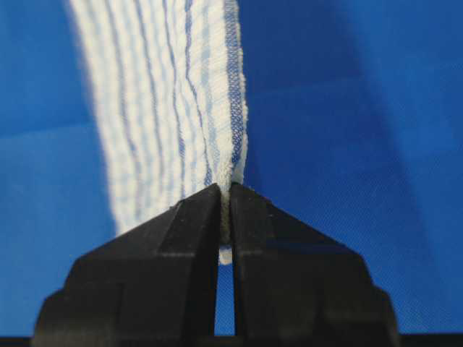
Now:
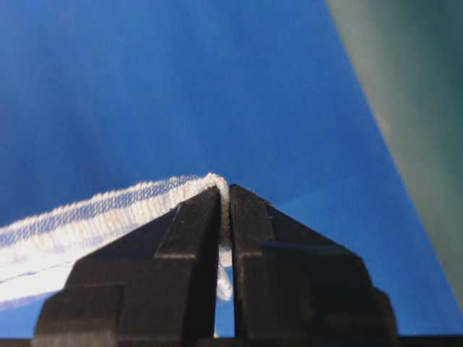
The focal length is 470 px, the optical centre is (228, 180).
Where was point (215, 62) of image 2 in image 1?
out of view
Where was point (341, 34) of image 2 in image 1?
out of view
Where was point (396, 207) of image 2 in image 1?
out of view
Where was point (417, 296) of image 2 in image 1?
out of view
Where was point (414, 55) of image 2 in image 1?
out of view
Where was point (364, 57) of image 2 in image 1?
out of view
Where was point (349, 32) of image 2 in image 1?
out of view
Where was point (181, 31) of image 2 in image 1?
out of view
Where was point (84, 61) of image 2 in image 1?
out of view
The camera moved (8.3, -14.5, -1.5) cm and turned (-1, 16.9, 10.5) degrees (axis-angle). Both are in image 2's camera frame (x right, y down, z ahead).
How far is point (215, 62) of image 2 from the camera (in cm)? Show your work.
Match in image 1: out of view, so can't triangulate
Depth ≈ 36.2 cm
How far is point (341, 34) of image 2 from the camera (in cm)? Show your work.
Match in image 1: out of view, so can't triangulate
Depth ≈ 38.5 cm
